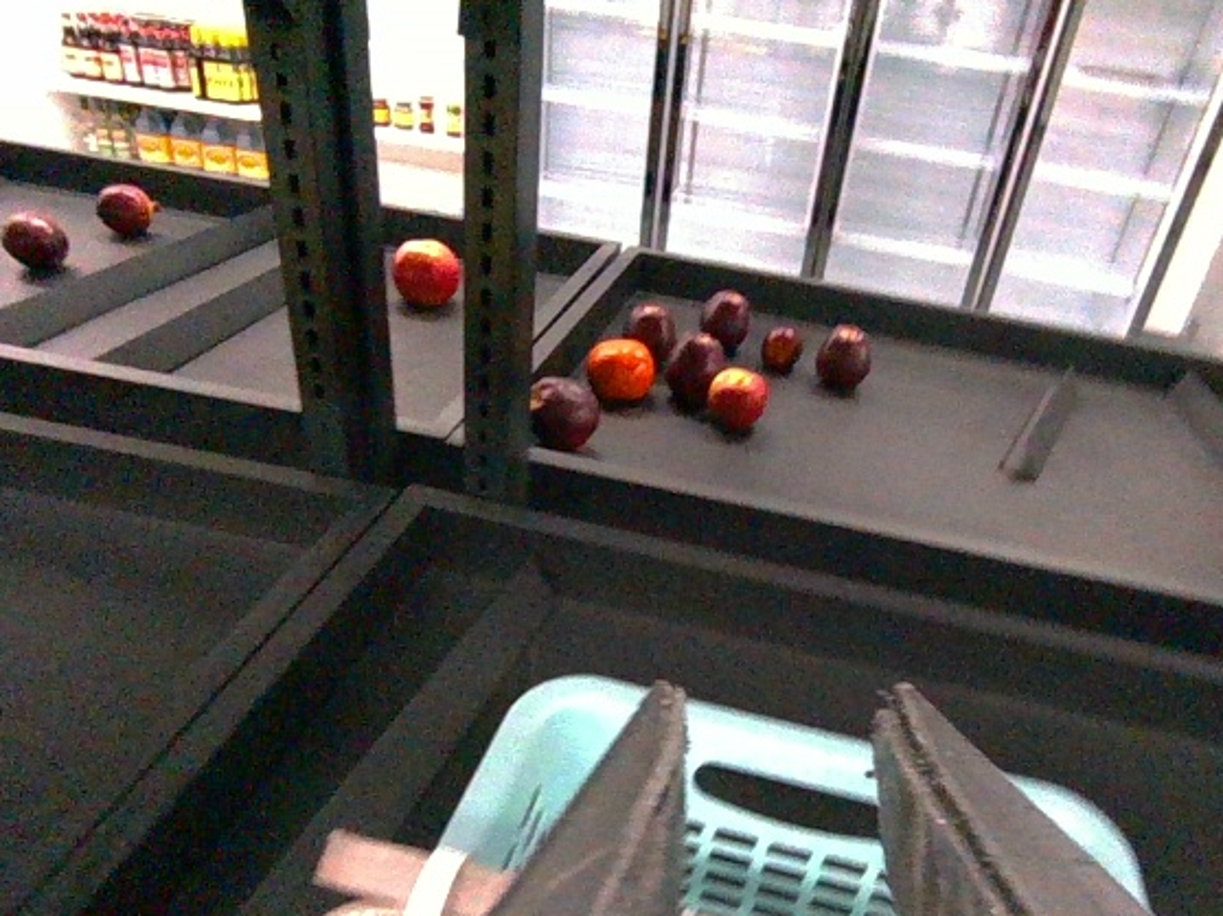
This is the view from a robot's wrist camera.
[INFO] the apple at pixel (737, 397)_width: 6.7 centimetres
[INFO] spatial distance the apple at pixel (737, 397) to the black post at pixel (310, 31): 56.7 centimetres
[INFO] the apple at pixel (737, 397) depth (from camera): 103.0 centimetres
